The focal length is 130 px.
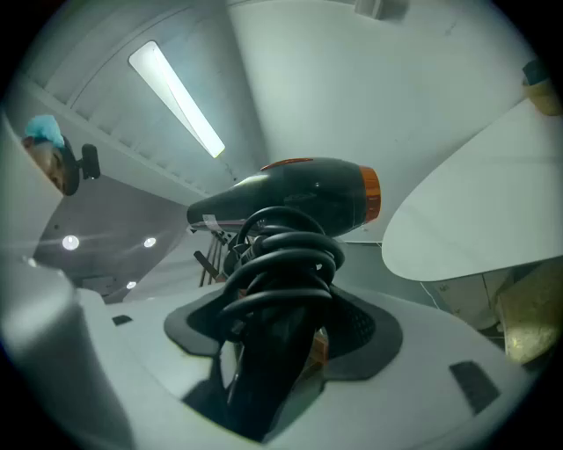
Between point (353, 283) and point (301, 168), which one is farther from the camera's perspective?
point (353, 283)

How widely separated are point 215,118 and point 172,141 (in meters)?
0.564

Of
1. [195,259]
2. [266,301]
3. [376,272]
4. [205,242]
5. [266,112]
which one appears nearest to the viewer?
[266,301]

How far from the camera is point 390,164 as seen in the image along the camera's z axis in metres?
0.662

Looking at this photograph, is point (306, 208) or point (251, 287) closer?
point (251, 287)

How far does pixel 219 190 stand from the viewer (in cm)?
212.6

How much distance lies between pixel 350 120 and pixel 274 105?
27.13 inches

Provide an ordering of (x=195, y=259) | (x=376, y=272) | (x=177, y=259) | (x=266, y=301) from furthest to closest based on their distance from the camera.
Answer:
(x=195, y=259), (x=177, y=259), (x=376, y=272), (x=266, y=301)

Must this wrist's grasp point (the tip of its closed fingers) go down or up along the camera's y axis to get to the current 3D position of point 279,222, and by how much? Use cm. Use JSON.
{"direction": "up", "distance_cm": 5.3}

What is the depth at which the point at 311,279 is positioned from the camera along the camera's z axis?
88 mm

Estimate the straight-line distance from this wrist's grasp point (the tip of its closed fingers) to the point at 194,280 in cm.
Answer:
351.1

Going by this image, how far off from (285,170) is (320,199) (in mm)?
40

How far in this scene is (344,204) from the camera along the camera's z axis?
0.110 m

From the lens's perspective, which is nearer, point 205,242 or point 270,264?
point 270,264

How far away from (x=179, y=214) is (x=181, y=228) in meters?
0.465

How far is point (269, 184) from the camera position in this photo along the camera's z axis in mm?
117

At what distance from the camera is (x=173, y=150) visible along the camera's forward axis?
110.4 cm

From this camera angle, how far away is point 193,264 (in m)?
2.920

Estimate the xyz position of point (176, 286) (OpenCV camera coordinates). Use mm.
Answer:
(-2260, 1365, 2234)

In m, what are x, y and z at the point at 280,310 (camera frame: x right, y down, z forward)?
(-0.001, 0.060, 0.080)

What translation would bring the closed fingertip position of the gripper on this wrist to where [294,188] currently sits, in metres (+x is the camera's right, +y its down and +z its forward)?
(0.017, -0.082, 0.005)

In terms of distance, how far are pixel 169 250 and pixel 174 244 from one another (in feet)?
0.648

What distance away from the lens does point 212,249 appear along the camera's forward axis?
371.3 cm

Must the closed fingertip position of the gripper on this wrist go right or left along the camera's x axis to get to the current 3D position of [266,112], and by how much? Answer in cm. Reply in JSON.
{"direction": "left", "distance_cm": 14.1}

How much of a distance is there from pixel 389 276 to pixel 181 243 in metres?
4.307

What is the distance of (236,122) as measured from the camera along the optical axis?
1.480 m

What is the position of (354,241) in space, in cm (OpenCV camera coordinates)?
(132.3, 34.8, 225.8)
